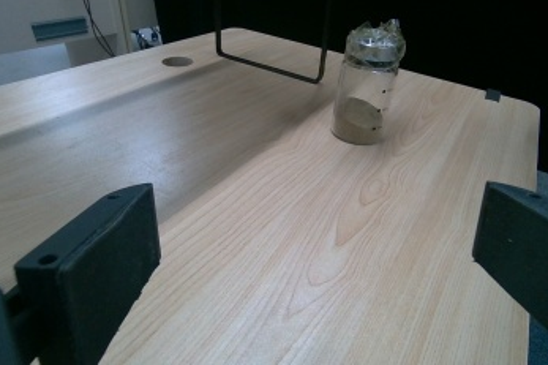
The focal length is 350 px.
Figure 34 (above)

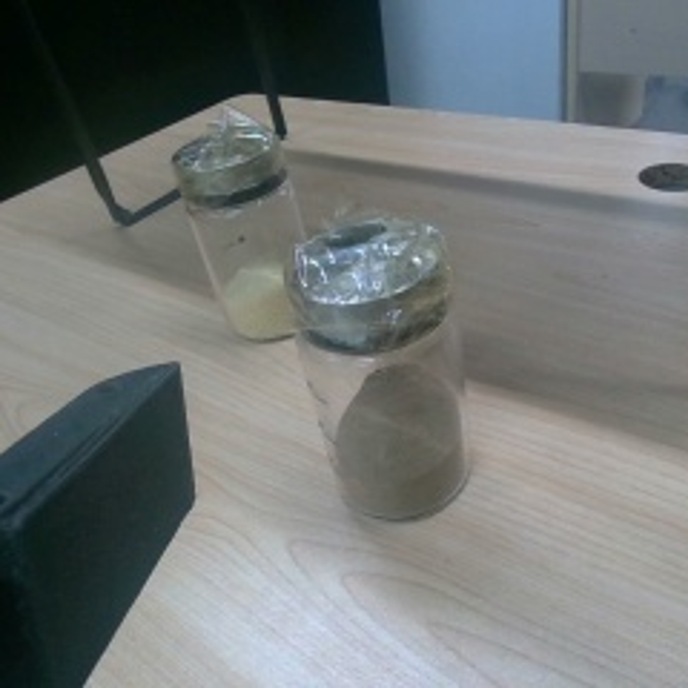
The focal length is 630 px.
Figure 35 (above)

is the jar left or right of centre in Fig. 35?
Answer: Left
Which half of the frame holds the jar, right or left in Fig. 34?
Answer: Right
